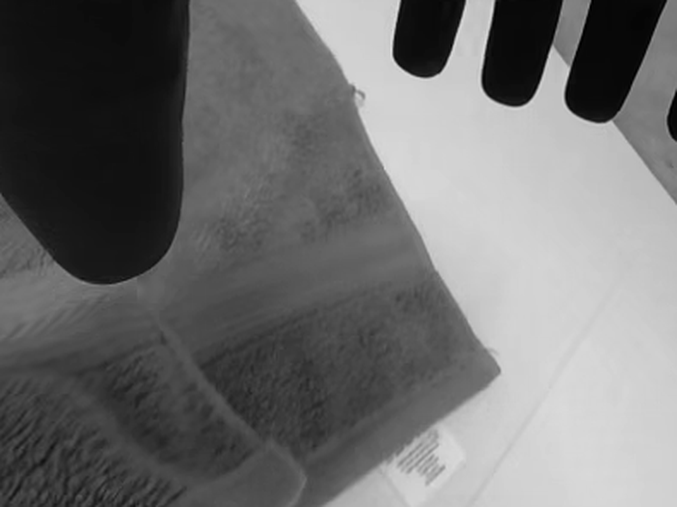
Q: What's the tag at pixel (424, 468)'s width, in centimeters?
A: About 2.3 centimeters
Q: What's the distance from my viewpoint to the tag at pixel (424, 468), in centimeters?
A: About 30.3 centimeters
